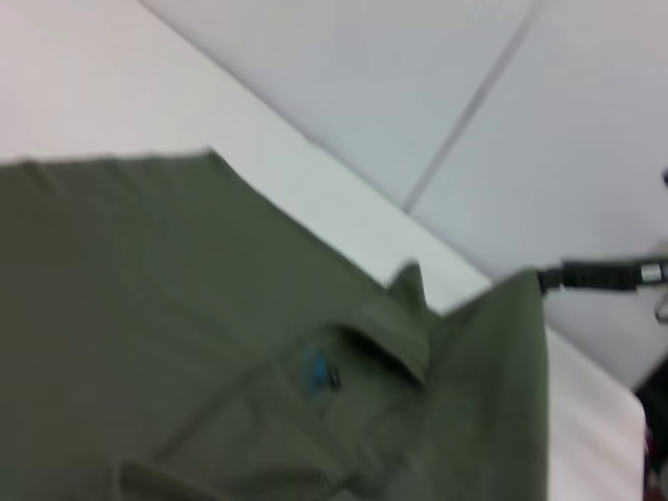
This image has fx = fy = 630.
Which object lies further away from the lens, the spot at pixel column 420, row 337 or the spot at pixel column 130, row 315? The spot at pixel column 420, row 337.
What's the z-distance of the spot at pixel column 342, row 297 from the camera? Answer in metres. 0.566 m.
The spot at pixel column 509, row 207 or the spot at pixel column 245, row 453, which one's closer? The spot at pixel column 245, row 453.
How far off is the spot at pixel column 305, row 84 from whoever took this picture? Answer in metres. 1.008 m.
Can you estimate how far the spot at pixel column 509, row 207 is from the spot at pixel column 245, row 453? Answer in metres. 0.652 m.
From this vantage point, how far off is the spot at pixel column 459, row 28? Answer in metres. 0.897 m.
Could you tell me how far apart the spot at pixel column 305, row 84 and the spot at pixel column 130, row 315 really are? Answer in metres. 0.701 m.
